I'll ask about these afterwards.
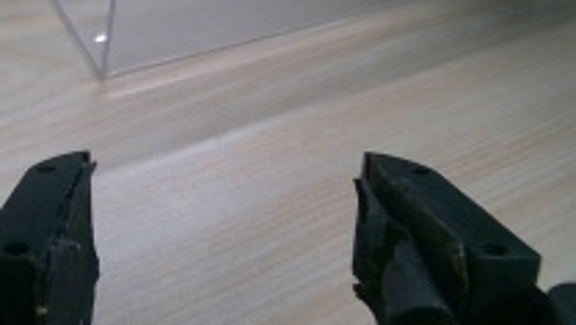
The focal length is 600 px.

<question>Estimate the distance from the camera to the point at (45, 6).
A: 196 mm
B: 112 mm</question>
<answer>A</answer>
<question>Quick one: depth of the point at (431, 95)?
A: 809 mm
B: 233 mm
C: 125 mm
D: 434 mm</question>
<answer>B</answer>
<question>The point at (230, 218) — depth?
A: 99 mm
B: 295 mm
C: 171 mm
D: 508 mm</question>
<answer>C</answer>
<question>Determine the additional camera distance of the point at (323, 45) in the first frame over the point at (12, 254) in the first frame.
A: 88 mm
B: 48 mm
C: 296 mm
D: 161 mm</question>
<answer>D</answer>
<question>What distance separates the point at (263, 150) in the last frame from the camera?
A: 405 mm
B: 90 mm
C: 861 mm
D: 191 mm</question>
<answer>D</answer>
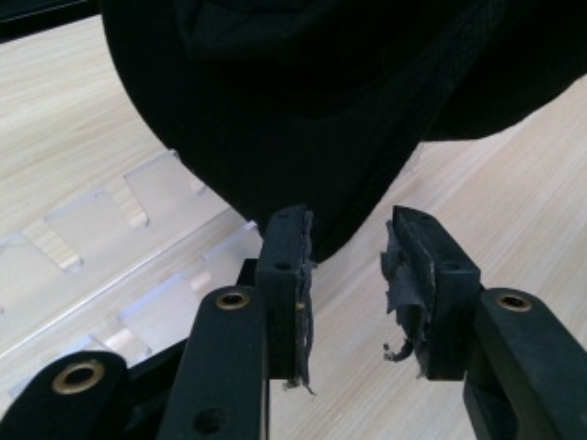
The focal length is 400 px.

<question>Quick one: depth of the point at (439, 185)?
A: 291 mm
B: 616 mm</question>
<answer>A</answer>
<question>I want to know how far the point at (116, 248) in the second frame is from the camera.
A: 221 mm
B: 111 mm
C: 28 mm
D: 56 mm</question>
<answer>A</answer>
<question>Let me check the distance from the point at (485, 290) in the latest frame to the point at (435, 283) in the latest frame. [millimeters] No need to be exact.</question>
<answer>9 mm</answer>
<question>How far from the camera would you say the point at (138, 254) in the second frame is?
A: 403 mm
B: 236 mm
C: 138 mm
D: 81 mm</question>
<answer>B</answer>
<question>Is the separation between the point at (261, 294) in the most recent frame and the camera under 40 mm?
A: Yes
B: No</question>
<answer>B</answer>
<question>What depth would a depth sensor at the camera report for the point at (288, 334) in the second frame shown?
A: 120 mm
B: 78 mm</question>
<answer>B</answer>
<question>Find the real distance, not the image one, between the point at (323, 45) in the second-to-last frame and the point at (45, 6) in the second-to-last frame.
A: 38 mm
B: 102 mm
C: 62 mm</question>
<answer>B</answer>
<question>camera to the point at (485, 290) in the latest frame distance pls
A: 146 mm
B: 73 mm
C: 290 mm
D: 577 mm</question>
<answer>B</answer>
